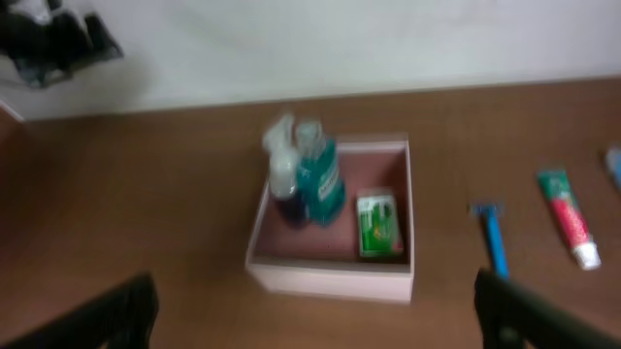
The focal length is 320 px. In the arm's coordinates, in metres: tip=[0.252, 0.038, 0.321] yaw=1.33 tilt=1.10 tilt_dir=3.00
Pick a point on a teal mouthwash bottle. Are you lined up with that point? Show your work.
Teal mouthwash bottle: at (320, 180)
Spot straight below the gripper: below the image
Offset right in the image ~ -0.031 m
Offset up in the image ~ 0.209 m
Image right, in the arm's axes = (cos(yaw), sin(yaw)) = (cos(1.33), sin(1.33)) = (0.238, 0.971)
Image up, in the arm's axes = (-sin(yaw), cos(yaw)) = (-0.971, 0.238)
Move = offset right * image right + offset up * image up = -0.031 * (0.238, 0.971) + 0.209 * (-0.971, 0.238) = (-0.210, 0.020) m
Target = tip + move = (0.252, 0.038) + (-0.210, 0.020) = (0.042, 0.058) m
Distance to move = sqrt((-0.210)**2 + 0.020**2) = 0.211 m
Lined up (within 0.02 m)? 0.211 >= 0.02, so no
